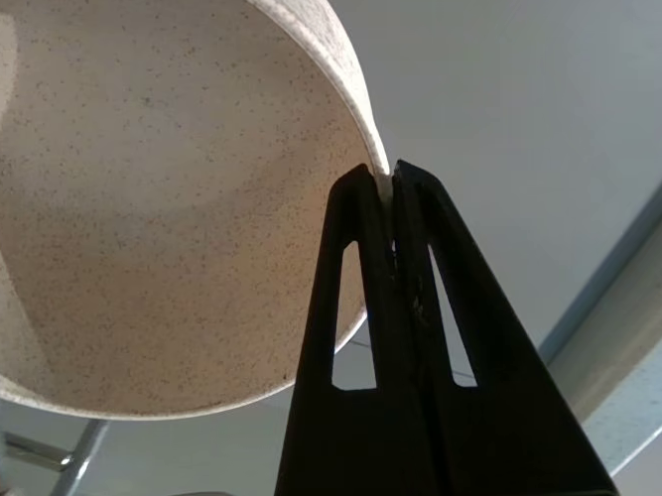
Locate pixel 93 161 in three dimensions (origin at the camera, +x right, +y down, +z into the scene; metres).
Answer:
(-0.065, -0.024, 0.176)

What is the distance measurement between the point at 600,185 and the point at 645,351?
10.0 cm

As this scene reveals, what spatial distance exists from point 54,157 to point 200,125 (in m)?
0.041

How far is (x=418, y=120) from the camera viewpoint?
0.907 ft

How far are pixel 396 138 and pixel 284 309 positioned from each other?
135 mm

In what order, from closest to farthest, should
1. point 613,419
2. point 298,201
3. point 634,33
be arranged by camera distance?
point 298,201, point 634,33, point 613,419

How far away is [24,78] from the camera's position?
0.157 m

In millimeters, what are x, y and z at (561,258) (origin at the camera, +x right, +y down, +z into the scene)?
(114, 5, 318)

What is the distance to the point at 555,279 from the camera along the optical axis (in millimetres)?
327

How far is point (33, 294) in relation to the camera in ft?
0.576

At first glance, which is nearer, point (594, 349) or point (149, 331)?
point (149, 331)

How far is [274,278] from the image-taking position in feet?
0.579

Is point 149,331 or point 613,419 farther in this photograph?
point 613,419

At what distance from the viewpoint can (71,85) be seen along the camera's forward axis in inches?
6.33

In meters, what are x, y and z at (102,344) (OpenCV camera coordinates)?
(-0.062, 0.026, 0.177)

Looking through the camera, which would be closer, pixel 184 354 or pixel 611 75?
pixel 184 354

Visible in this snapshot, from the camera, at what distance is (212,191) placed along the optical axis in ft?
0.593

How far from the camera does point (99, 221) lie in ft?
0.601

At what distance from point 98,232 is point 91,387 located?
43 millimetres

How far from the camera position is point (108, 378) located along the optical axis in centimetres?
17.3

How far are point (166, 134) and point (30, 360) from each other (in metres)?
0.069

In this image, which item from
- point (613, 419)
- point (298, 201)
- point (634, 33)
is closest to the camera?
point (298, 201)

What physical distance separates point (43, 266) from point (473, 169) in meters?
0.186
